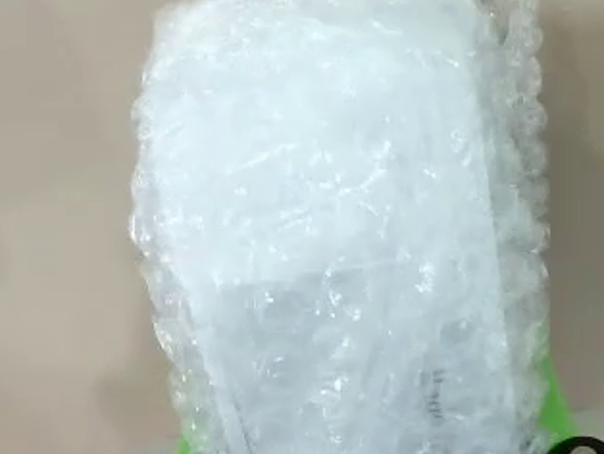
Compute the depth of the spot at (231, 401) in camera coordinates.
About 10.1 cm.
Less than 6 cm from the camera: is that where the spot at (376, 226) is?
Nope.
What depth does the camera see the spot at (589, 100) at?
15.6 cm, roughly.
